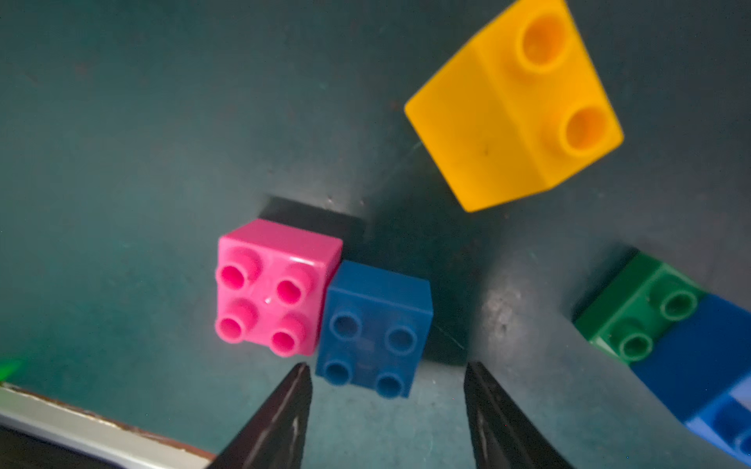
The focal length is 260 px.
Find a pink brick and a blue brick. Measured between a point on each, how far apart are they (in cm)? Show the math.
Pink brick: pixel (276, 288), depth: about 7.5 cm
Blue brick: pixel (374, 329), depth: about 7.7 cm
Difference in the image plane: about 3.0 cm
Depth difference = 7.7 - 7.5 = 0.2 cm
Total distance = sqrt(difference in the image plane^2 + depth difference^2) = sqrt(3.0^2 + 0.2^2) = 3.0 cm
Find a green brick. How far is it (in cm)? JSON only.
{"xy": [642, 320], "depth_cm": 8.2}
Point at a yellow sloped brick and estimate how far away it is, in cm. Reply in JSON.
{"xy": [512, 110], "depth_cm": 5.3}
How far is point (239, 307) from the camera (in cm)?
7.9
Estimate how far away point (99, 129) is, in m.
0.091
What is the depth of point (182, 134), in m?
0.089
